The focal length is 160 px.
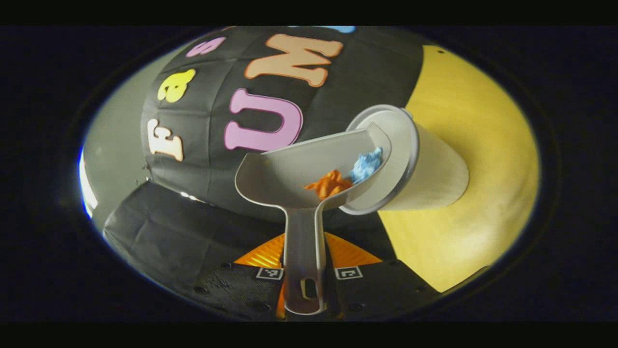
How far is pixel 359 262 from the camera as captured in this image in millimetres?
78

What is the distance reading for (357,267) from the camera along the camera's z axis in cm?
6.6

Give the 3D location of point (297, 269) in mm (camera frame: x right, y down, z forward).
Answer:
(-8, 71, 83)

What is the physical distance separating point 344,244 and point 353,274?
43 mm

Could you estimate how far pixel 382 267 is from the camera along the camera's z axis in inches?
2.46

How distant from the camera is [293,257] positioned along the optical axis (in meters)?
0.091

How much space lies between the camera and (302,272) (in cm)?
8.2

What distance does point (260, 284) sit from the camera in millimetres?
53

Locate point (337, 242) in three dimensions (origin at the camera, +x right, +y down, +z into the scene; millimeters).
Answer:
(22, 58, 106)

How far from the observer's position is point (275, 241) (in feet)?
0.358

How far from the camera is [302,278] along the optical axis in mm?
78

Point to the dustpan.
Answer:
(309, 168)

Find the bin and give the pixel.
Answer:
(425, 174)
